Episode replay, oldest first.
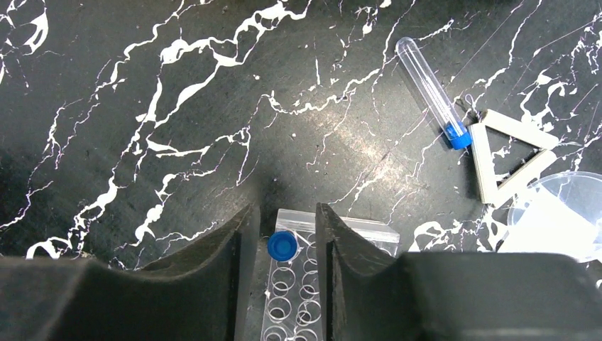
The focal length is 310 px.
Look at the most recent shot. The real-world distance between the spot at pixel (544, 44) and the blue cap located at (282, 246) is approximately 0.232 m.
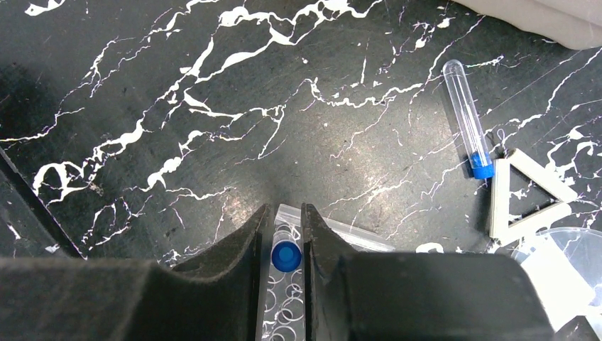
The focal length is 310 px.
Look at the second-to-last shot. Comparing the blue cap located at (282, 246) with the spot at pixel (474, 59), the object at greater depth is the spot at pixel (474, 59).
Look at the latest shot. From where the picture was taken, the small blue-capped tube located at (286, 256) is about 0.128 m away.
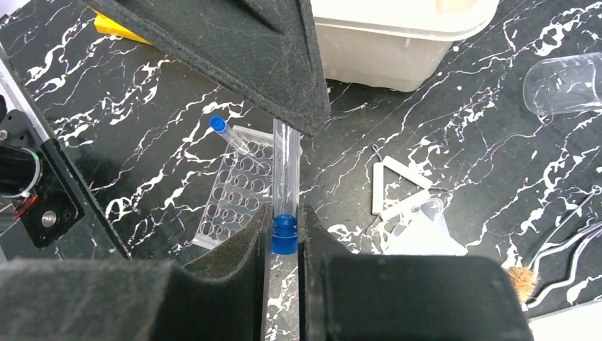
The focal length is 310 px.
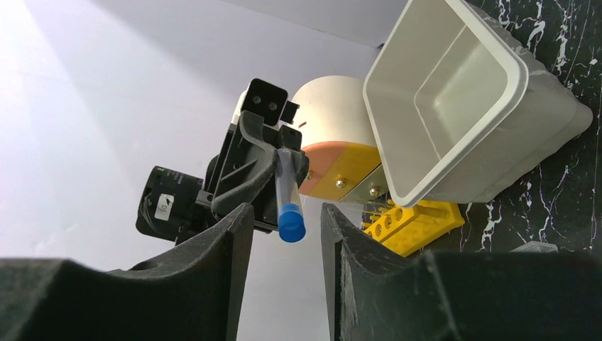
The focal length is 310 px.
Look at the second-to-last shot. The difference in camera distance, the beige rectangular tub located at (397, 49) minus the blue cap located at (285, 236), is 0.106 m.
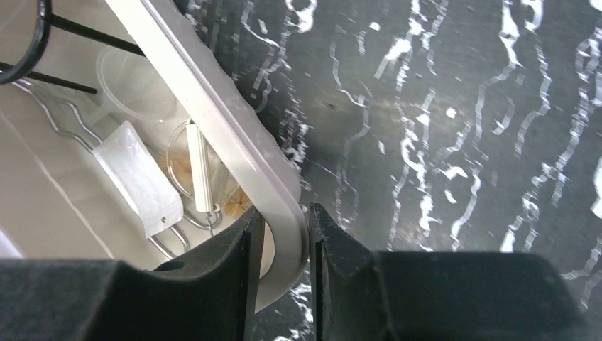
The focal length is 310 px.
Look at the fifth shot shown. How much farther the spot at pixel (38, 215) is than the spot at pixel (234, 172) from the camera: 0.096 m.
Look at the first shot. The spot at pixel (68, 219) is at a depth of 0.211 m.
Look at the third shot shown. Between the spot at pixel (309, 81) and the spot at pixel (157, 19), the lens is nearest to the spot at pixel (157, 19).
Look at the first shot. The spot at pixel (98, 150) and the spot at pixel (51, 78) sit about 0.056 m from each other.
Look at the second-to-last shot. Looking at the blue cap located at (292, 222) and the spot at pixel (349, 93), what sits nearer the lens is the blue cap located at (292, 222).
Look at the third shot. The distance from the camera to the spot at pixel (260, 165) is 0.357 m.
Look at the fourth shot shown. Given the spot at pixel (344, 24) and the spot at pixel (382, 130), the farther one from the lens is the spot at pixel (344, 24).
